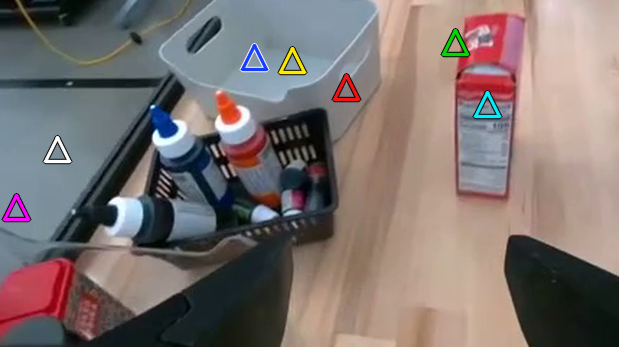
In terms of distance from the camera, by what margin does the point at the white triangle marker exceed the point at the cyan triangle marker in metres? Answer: 1.772 metres.
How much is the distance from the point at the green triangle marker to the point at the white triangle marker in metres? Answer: 1.968 metres.
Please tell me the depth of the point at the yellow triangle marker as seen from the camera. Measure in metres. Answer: 0.551 metres.
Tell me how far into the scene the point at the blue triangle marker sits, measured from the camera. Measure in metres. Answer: 0.572 metres.
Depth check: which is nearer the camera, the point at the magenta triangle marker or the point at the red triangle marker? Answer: The point at the red triangle marker.
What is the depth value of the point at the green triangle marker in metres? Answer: 0.504 metres.
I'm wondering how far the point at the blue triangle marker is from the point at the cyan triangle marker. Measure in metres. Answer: 0.349 metres.
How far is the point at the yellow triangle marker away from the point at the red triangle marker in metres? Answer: 0.145 metres.
